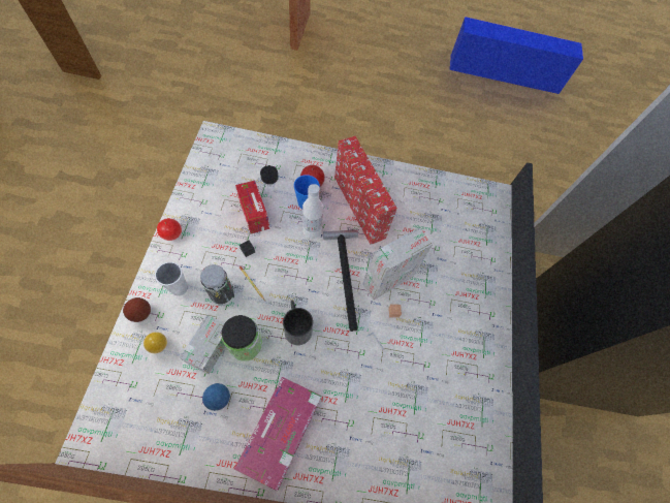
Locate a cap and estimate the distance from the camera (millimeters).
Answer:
[268, 175], 1401 millimeters

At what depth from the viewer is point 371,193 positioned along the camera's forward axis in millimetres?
1200

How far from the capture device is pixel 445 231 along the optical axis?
1.381 meters

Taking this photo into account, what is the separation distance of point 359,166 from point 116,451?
974 millimetres

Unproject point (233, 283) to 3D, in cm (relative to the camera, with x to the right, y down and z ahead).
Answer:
(-29.5, 9.4, 125.3)

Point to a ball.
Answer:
[216, 397]

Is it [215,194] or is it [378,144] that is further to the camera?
[378,144]

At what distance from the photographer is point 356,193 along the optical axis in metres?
1.290

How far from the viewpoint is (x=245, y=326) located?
1.048 meters

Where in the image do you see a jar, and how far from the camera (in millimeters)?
(242,338), 1035 millimeters

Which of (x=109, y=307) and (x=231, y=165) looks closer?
(x=231, y=165)

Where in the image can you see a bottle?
[313,213]

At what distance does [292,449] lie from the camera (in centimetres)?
101.7

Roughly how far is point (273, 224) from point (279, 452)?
66.8cm

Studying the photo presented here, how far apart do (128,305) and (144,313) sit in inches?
1.71

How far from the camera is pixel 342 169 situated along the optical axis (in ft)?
4.396

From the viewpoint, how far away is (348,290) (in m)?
1.238

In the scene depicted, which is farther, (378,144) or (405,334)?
(378,144)

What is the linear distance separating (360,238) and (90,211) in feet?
5.666

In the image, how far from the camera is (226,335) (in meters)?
1.036

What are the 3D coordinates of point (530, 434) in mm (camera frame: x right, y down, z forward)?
(495, 462, 1017)
